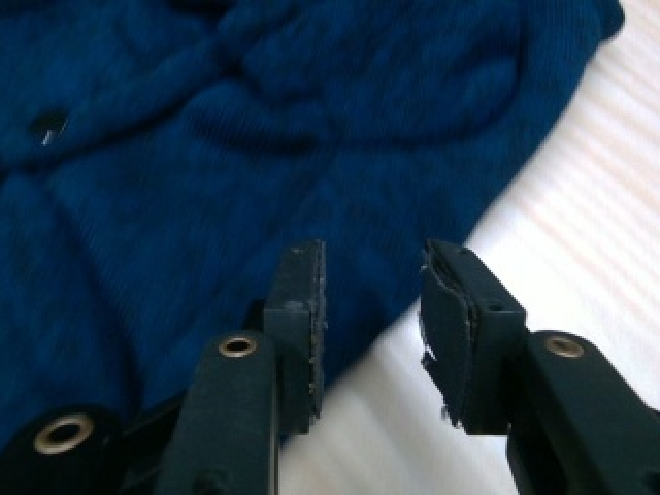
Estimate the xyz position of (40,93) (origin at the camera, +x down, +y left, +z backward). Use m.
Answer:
(-0.057, 0.108, -0.167)

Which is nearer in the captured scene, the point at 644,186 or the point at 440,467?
the point at 440,467

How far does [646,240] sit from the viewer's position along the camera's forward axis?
152mm

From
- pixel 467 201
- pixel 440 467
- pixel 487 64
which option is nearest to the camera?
pixel 440 467

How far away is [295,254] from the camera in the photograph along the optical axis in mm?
94

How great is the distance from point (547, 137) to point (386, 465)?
0.127m

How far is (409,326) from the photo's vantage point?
0.124 meters

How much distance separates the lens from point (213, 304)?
0.124m

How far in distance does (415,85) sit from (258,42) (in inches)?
2.49

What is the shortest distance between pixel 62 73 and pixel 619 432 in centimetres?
20.1

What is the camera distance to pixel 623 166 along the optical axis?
0.163m

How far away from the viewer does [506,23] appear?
18.1 centimetres

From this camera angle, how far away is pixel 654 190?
0.160 meters

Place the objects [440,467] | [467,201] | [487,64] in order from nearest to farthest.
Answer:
[440,467]
[467,201]
[487,64]

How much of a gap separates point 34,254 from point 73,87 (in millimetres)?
75

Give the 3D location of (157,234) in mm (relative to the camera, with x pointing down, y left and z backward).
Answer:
(-4, 52, -136)

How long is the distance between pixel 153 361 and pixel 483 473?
9.4 cm

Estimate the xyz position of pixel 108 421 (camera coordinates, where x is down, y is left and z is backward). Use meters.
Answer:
(0.024, 0.030, -0.061)

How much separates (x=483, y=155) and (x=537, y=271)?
4.5cm

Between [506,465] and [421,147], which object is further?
[421,147]

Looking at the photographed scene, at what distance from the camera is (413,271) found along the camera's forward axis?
13.2cm

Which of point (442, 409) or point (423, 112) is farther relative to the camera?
point (423, 112)

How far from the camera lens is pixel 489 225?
0.150 m
